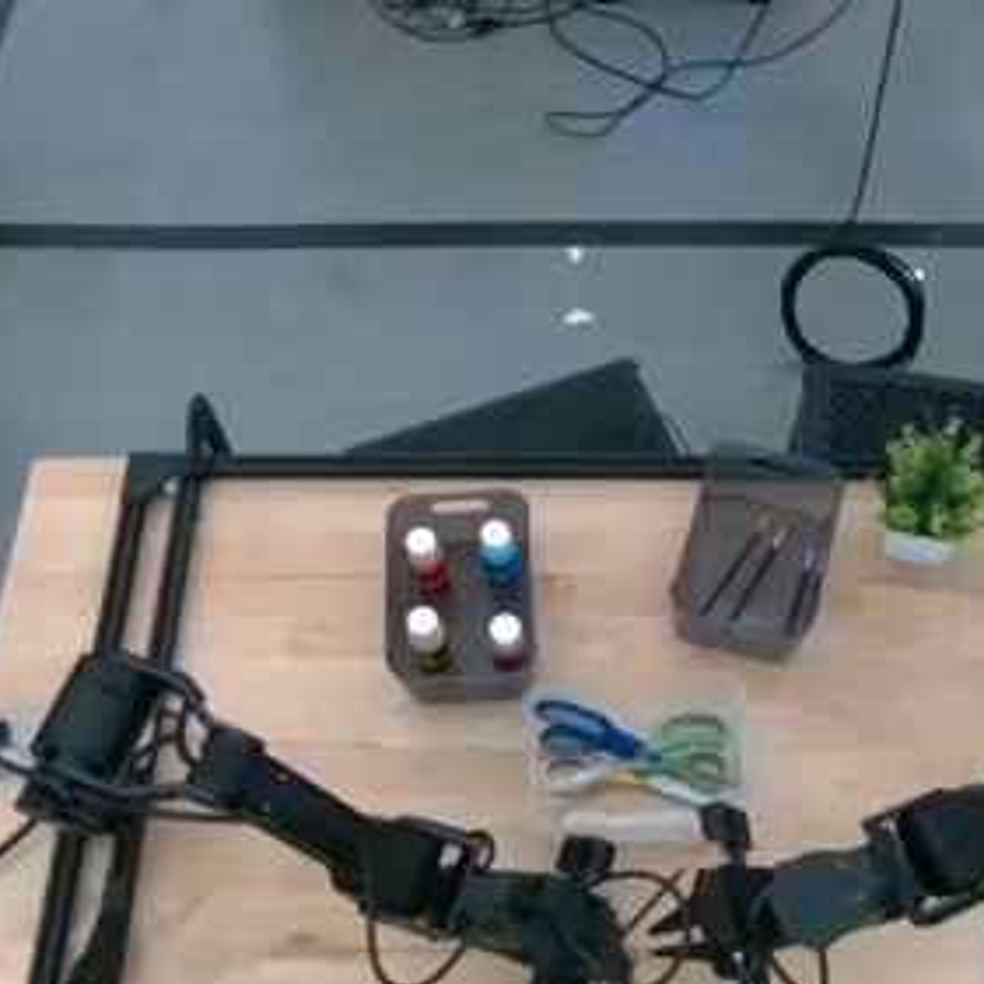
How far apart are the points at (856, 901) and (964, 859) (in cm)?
9.7
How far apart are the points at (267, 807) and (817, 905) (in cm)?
36.1
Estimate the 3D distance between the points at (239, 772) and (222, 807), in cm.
2.4
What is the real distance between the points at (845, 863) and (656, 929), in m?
0.194
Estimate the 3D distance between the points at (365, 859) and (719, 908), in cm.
25.3
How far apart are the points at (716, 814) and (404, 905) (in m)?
0.242
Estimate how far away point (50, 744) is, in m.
0.677
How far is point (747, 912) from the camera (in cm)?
75.9
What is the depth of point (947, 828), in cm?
76.0
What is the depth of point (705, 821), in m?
0.843
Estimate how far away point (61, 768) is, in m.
0.680
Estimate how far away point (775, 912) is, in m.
0.782
